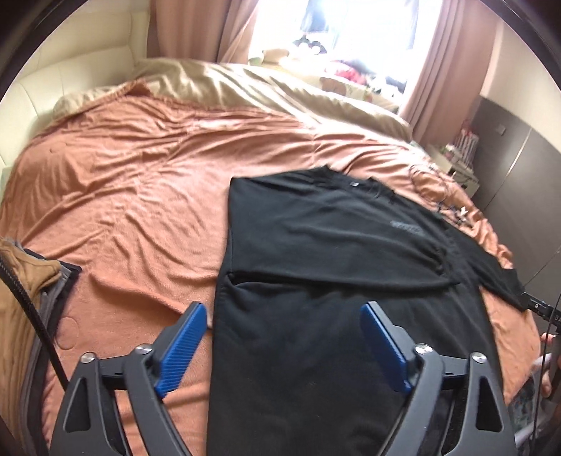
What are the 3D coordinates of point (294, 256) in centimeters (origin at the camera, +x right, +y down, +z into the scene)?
(2.1, 4.4, 33.2)

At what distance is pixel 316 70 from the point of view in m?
1.23

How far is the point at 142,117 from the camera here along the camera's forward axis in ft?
1.79

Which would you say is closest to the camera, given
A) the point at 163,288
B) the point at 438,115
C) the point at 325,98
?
the point at 163,288

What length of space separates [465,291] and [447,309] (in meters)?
0.10

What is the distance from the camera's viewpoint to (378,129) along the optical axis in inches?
37.86

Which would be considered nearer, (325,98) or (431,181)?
(431,181)

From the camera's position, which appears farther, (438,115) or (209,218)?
(438,115)

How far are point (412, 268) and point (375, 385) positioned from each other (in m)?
0.24

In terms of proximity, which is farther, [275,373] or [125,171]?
[125,171]

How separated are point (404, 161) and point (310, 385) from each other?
80.3 centimetres

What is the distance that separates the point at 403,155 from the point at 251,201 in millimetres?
705

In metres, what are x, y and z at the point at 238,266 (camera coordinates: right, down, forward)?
(-0.060, 0.053, 0.298)

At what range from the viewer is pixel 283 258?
325 mm

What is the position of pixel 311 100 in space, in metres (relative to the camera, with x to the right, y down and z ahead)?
(0.146, -0.612, 0.912)

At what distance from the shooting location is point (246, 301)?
0.869ft

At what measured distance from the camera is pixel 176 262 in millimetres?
297

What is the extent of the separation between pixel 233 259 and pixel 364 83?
1701 millimetres

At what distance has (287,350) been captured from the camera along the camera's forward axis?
0.23 meters

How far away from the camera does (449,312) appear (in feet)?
0.96

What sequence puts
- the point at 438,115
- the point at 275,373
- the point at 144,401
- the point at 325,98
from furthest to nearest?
the point at 438,115
the point at 325,98
the point at 275,373
the point at 144,401

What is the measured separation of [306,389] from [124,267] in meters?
0.30

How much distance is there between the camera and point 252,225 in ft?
1.22
